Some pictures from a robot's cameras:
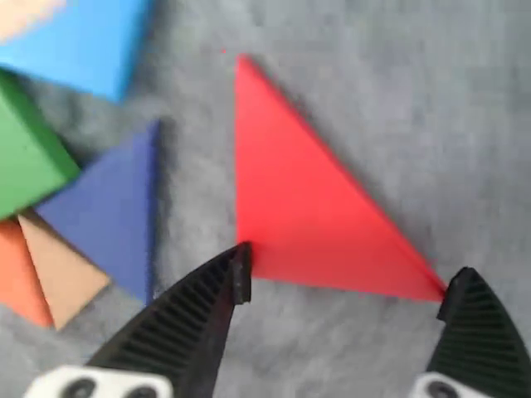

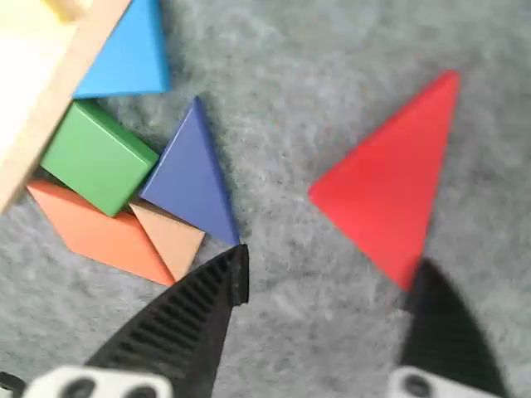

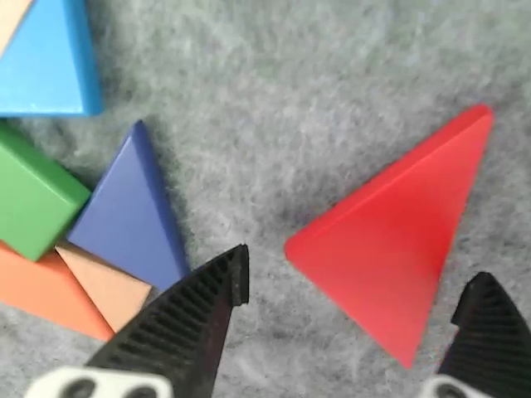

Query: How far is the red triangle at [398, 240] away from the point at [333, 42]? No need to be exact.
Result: Approx. 6cm
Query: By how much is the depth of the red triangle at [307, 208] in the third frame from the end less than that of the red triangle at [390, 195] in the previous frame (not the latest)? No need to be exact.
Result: 5cm
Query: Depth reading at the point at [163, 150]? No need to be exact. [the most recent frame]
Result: Approx. 11cm
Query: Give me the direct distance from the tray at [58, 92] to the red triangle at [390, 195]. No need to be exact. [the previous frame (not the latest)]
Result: Approx. 13cm
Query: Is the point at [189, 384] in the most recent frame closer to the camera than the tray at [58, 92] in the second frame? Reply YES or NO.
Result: YES
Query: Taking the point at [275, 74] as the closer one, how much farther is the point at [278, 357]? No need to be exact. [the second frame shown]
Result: Approx. 7cm
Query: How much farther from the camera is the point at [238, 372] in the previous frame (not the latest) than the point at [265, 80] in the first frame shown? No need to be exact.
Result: 13cm
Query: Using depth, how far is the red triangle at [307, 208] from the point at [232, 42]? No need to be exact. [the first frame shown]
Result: Approx. 5cm
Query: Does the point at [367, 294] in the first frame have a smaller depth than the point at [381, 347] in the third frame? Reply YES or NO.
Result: YES
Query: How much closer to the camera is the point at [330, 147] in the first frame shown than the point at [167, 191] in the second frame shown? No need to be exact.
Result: 6cm
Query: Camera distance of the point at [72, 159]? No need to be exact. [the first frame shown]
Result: Approx. 11cm
